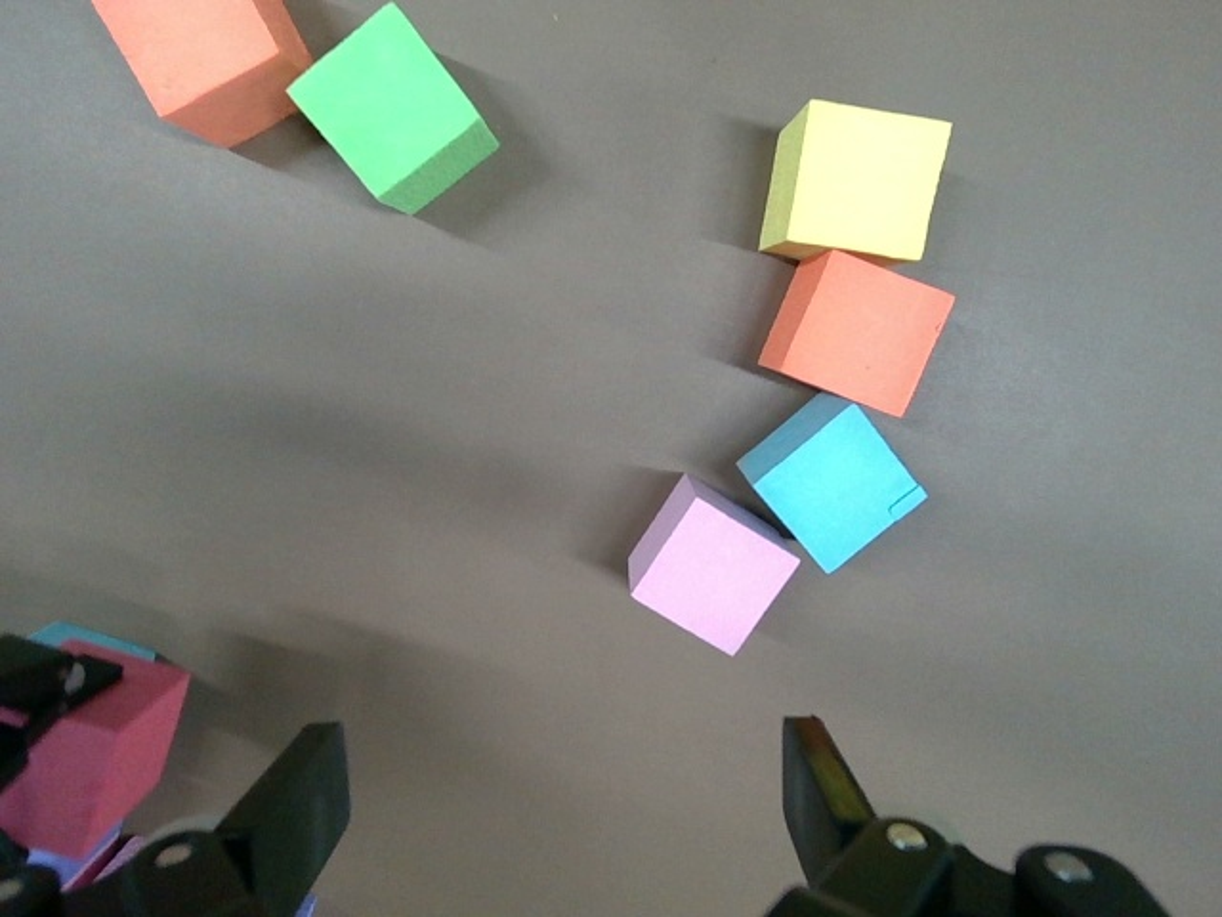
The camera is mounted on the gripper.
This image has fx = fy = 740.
Prompt: Estimate the distance between the camera and the yellow block seen at (860, 182). No need to be exact.
Response: 32 cm.

Prompt: Planning a pinch grasp: is the light blue block seen at (831, 482) narrower than the 3 cm finger gap? Yes or no?
Response: No.

Prompt: How far off is the orange block seen at (856, 331) from the light blue block seen at (831, 482)? No need to be exact.
Response: 7 cm.

Prompt: distance camera the light blue block seen at (831, 482)
No need to be exact.
Response: 35 cm.

Prompt: How far would I have to move to get from the yellow block seen at (860, 182) to the loose pink block seen at (713, 566) in a straight line? No need to be exact.
Response: 19 cm.

